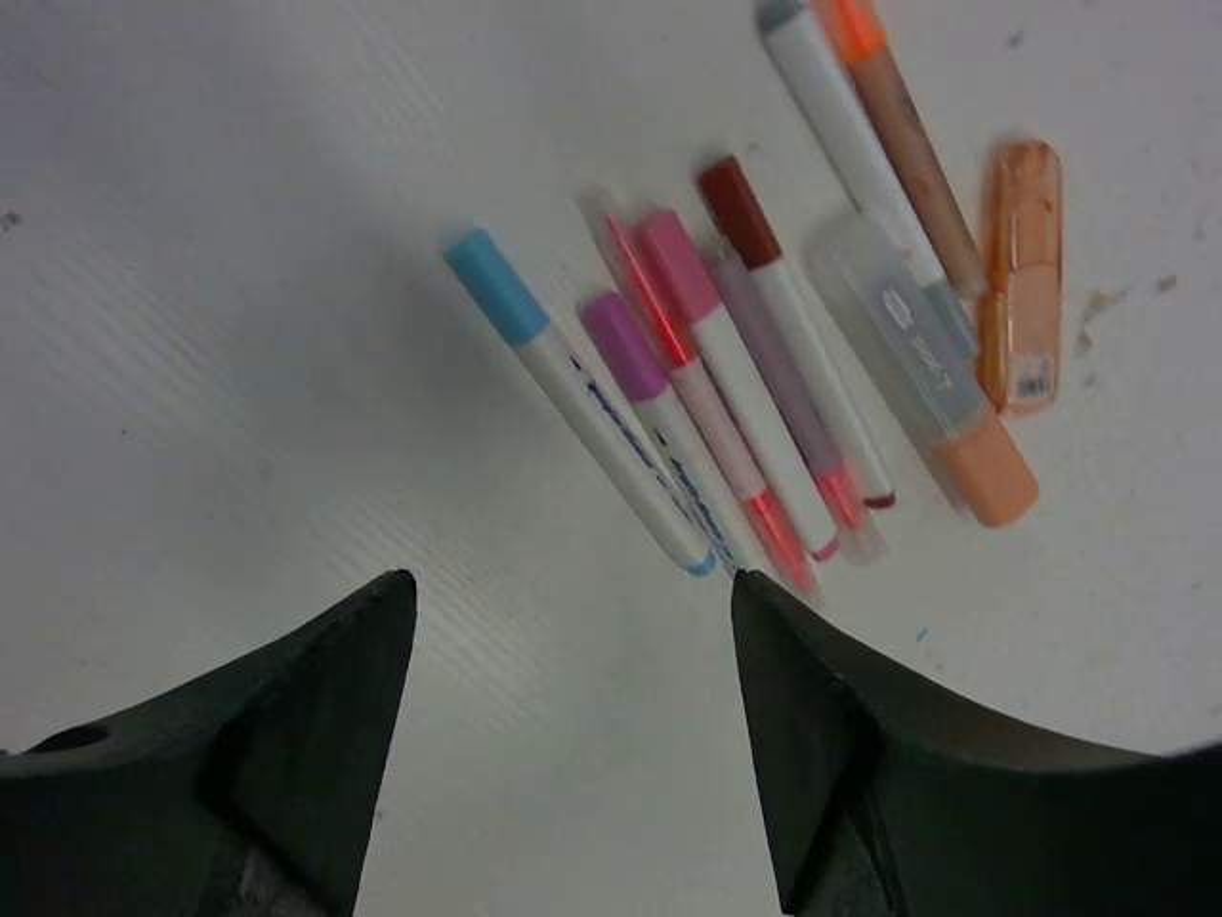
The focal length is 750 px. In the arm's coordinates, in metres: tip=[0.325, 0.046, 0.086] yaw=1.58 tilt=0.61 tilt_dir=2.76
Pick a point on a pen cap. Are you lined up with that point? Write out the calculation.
Pen cap: pixel (625, 352)
Spot straight below the gripper: (526, 478)
Gap right in the picture: about 0.027 m
Gap up in the picture: about 0.037 m
Picture right, in the arm's axes = (cos(yaw), sin(yaw)) = (cos(1.58), sin(1.58)) = (-0.009, 1.000)
Picture up, in the arm's axes = (-sin(yaw), cos(yaw)) = (-1.000, -0.009)
Move = gap right * picture right + gap up * picture up = 0.027 * (-0.009, 1.000) + 0.037 * (-1.000, -0.009) = (-0.037, 0.027) m
Target = tip + move = (0.325, 0.046) + (-0.037, 0.027) = (0.288, 0.073) m
Length of the move = sqrt((-0.037)^2 + 0.027^2) = 0.046 m
Lined up (within 0.02 m)? 0.046 >= 0.02, so no
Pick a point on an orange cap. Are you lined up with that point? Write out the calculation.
Orange cap: pixel (995, 478)
Spot straight below the gripper: (526, 478)
Gap right in the picture: about 0.153 m
Gap up in the picture: about -0.006 m
Picture right, in the arm's axes = (cos(yaw), sin(yaw)) = (cos(1.58), sin(1.58)) = (-0.009, 1.000)
Picture up, in the arm's axes = (-sin(yaw), cos(yaw)) = (-1.000, -0.009)
Move = gap right * picture right + gap up * picture up = 0.153 * (-0.009, 1.000) + (-0.006) * (-1.000, -0.009) = (0.005, 0.153) m
Target = tip + move = (0.325, 0.046) + (0.005, 0.153) = (0.330, 0.199) m
Length of the move = sqrt(0.005^2 + 0.153^2) = 0.153 m
Lined up (within 0.02 m)? 0.153 >= 0.02, so no
